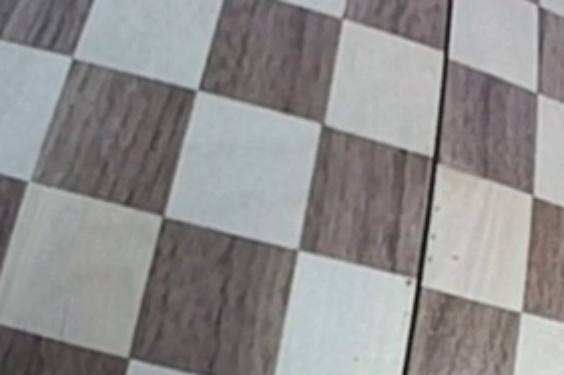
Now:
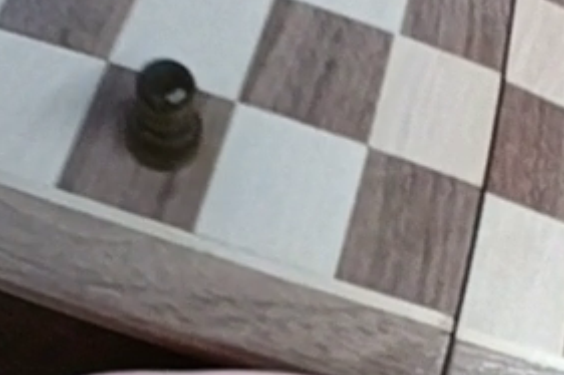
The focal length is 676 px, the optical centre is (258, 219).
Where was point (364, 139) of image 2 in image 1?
out of view
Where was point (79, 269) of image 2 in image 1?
out of view
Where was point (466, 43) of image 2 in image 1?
out of view
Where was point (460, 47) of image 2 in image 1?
out of view
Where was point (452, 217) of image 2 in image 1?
out of view
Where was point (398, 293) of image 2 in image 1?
out of view
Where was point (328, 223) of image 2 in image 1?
out of view
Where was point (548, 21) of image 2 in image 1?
out of view
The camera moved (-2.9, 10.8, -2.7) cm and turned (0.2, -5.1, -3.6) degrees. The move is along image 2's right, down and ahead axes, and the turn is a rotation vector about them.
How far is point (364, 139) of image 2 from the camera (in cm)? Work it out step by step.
Match in image 1: out of view, so can't triangulate
Estimated depth ~ 14.6 cm
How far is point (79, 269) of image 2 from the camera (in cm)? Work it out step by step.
Match in image 1: out of view, so can't triangulate
Estimated depth ~ 13.0 cm
